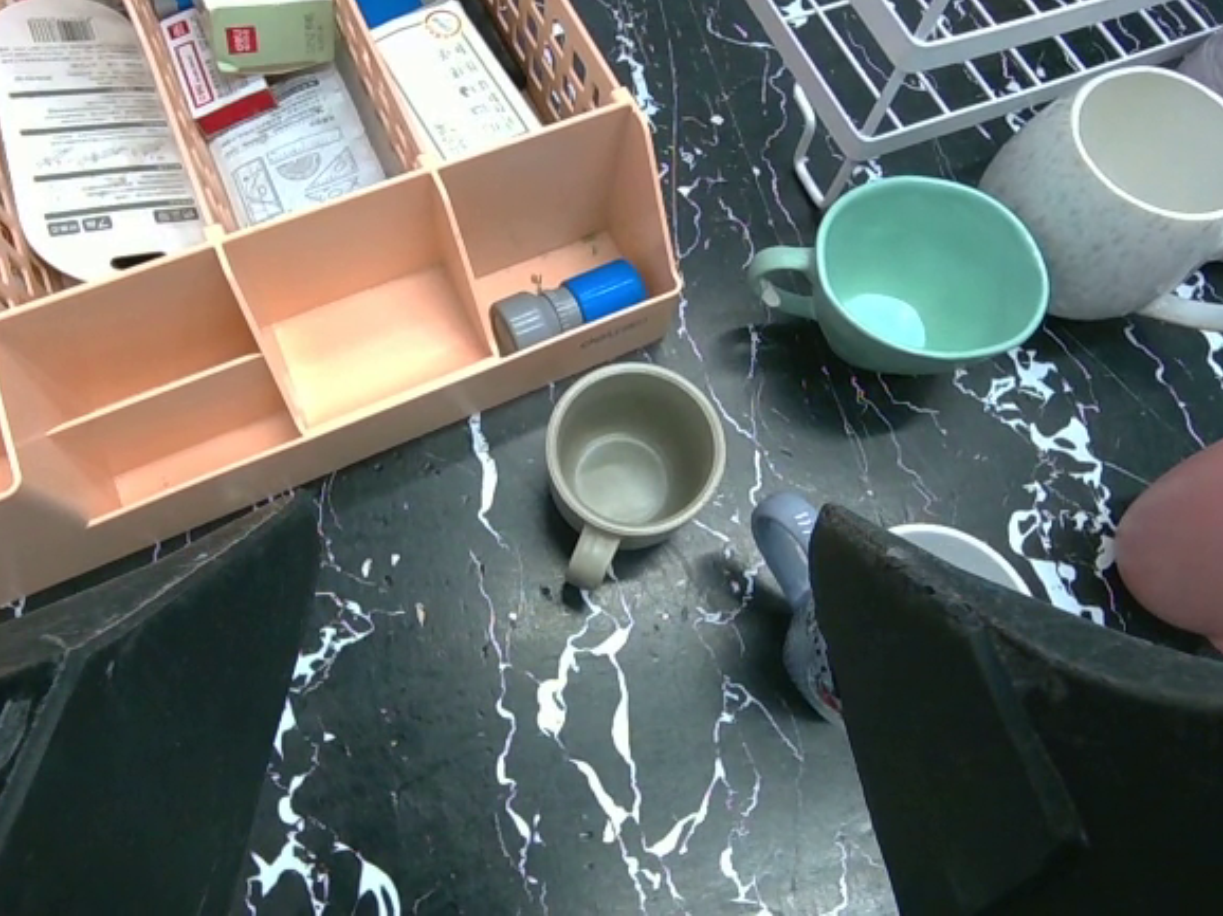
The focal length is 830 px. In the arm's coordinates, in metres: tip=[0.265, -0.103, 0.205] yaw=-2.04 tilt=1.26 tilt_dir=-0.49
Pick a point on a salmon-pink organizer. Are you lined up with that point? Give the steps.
Salmon-pink organizer: at (100, 417)
Where the gripper would land if lowered straight down: (531, 647)
Gap right in the image: about -0.156 m
Gap up in the image: about 0.069 m
Image right, in the arm's axes = (cos(yaw), sin(yaw)) = (cos(-2.04), sin(-2.04)) = (-0.452, -0.892)
Image up, in the arm's axes = (-sin(yaw), cos(yaw)) = (0.892, -0.452)
Move = gap right * image right + gap up * image up = -0.156 * (-0.452, -0.892) + 0.069 * (0.892, -0.452) = (0.132, 0.108) m
New position = tip + move = (0.265, -0.103) + (0.132, 0.108) = (0.397, 0.005) m
Length of the move = sqrt(0.132^2 + 0.108^2) = 0.171 m
Lined up (within 0.02 m)? 0.171 >= 0.02, so no
